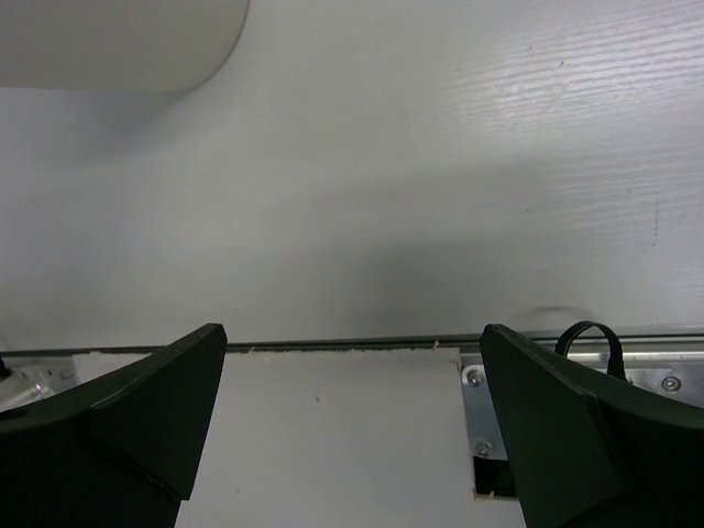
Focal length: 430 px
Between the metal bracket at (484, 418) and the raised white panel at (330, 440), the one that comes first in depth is the metal bracket.
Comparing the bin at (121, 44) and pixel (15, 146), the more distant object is pixel (15, 146).
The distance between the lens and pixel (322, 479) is 39.1 cm.
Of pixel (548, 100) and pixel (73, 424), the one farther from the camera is pixel (548, 100).
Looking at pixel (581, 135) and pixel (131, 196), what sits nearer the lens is pixel (581, 135).
